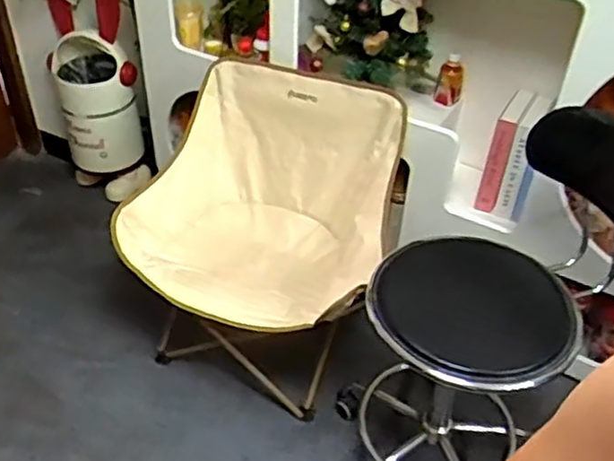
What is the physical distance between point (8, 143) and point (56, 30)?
595mm

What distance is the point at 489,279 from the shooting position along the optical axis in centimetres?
133.3

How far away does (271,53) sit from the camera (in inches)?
76.40

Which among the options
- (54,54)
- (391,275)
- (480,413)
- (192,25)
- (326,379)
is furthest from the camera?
(54,54)

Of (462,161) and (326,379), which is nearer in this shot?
(326,379)

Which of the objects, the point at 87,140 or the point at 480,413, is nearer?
the point at 480,413

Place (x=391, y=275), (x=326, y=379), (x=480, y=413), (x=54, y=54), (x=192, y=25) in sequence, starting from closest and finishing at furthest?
(x=391, y=275)
(x=480, y=413)
(x=326, y=379)
(x=192, y=25)
(x=54, y=54)

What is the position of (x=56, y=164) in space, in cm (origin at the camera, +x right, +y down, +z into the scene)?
(-99.2, -26.1, 264.8)

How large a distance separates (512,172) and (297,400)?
0.81 metres

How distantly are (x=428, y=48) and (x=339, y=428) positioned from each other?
0.99 m

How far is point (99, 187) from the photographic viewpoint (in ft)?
8.25

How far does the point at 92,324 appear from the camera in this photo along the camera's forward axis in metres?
1.97

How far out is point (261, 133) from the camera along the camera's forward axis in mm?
1808

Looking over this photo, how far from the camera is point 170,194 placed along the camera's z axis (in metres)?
1.70

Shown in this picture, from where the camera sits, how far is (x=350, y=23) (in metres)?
1.69

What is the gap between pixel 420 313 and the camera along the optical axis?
3.989 feet

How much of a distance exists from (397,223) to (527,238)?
357mm

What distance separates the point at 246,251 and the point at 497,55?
81.2cm

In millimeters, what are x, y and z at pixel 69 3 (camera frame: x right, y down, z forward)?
(-775, -742, 2188)

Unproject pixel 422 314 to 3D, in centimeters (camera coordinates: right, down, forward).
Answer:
(20.3, 14.7, 121.3)

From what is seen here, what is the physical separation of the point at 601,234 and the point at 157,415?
115.3cm

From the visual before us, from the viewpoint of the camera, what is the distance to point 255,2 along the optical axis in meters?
1.84

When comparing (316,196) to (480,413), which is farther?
(316,196)
